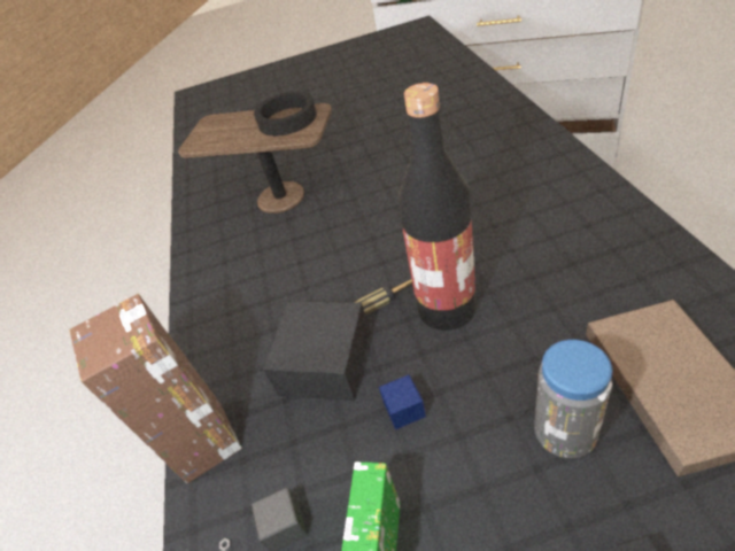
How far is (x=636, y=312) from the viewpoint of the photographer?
1.925 ft

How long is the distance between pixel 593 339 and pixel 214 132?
0.64 m

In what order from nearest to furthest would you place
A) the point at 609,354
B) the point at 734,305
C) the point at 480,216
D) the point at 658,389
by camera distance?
1. the point at 658,389
2. the point at 609,354
3. the point at 734,305
4. the point at 480,216

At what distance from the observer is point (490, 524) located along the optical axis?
1.581ft

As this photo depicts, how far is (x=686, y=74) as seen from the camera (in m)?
2.19

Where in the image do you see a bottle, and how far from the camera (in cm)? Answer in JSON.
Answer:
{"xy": [436, 219], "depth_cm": 52.2}

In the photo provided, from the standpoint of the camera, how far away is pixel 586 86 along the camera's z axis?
1.71 metres

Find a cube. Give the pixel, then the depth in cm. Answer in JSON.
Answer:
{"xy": [402, 402], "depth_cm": 54.7}

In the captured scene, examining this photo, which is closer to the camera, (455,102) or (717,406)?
(717,406)

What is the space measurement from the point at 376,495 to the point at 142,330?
0.25 metres

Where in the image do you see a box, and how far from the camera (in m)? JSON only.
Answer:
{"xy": [153, 387], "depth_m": 0.469}

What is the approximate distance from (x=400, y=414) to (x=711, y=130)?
1942 mm

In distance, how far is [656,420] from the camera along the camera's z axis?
497 mm

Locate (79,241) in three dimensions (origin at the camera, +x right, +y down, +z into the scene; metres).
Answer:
(-1.204, -0.142, 2.154)

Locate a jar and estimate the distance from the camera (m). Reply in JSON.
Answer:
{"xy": [572, 397], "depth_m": 0.434}

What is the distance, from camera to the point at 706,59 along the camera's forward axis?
224.0 cm

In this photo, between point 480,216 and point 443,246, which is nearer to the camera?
point 443,246

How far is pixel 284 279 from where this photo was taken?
0.77 metres

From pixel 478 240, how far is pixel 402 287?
14.4 cm

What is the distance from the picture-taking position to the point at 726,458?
471 millimetres

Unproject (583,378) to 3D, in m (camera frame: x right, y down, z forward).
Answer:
(0.182, 0.087, 0.434)
